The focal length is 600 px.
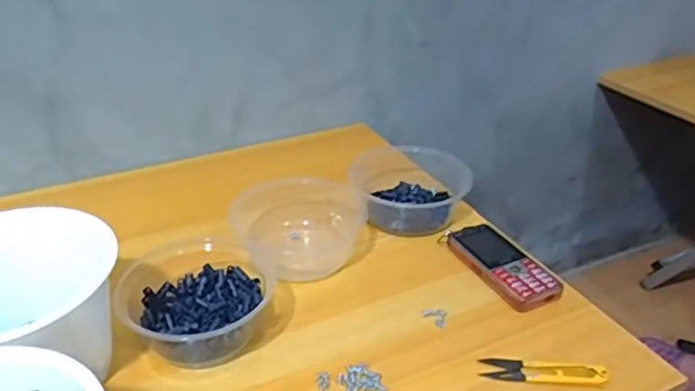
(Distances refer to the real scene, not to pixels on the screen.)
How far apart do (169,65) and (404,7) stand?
1.239ft

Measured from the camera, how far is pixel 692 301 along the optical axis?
138.2 cm

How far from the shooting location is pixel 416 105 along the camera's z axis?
102.6 centimetres

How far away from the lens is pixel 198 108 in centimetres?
85.0

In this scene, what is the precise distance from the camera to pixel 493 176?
121.7cm

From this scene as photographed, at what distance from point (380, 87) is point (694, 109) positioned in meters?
0.541

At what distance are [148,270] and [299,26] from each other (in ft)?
1.383

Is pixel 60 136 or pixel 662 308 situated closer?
pixel 60 136

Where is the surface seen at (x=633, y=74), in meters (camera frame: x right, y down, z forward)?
(0.553, -0.234, 1.167)

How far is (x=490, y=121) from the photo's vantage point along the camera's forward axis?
1.137 m

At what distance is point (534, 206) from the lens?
1312mm

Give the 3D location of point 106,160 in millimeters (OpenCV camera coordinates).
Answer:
(-328, -48, 819)

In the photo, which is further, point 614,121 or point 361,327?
point 614,121

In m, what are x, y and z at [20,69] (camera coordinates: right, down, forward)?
(-0.390, -0.150, 0.719)

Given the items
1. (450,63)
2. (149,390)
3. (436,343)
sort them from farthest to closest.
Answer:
1. (450,63)
2. (436,343)
3. (149,390)

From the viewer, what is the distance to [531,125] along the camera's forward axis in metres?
1.198

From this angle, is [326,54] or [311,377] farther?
[326,54]

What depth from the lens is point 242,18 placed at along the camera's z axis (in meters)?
0.823

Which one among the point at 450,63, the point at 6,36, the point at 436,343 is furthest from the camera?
the point at 450,63

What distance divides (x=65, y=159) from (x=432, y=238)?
1.608 ft

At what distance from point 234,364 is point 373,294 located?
0.516 ft

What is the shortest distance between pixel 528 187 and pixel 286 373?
0.880 m

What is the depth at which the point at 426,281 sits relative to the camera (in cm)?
63.2
